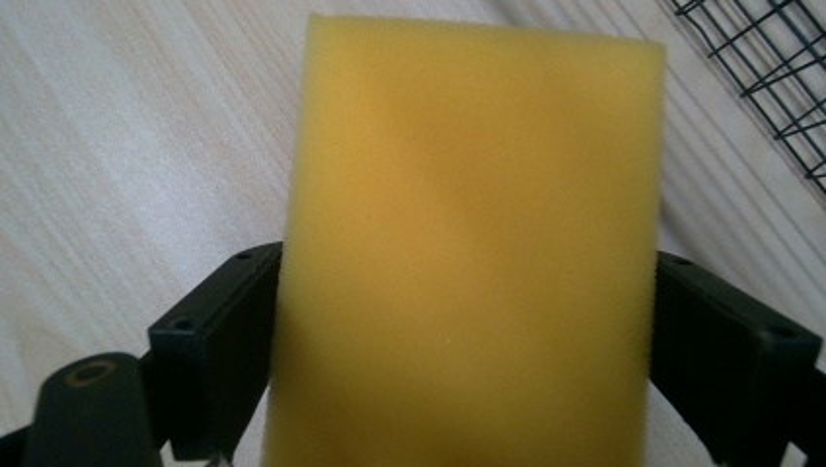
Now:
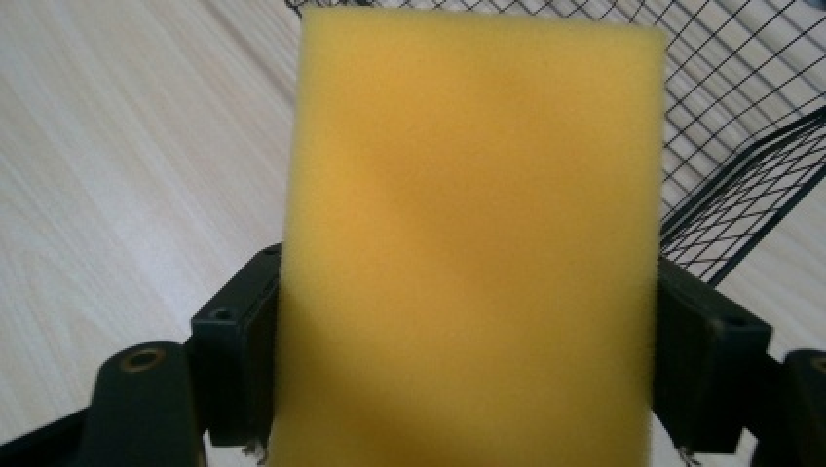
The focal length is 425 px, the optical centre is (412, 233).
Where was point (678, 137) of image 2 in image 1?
out of view
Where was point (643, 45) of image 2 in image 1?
moved
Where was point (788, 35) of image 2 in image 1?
out of view
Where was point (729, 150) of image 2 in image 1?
out of view
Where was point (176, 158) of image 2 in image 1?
[215, 25]
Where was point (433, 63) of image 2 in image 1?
moved
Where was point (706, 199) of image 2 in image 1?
out of view
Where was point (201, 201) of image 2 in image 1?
[264, 114]
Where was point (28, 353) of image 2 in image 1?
out of view
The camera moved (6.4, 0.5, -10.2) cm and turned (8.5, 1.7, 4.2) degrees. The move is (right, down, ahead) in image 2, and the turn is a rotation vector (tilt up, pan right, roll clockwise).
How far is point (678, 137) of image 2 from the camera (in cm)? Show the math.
In image 1: out of view, so can't triangulate
Depth by eye ≈ 23.1 cm
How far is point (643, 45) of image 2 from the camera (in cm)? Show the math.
In image 1: it moved, so can't triangulate
Depth by eye ≈ 7.0 cm
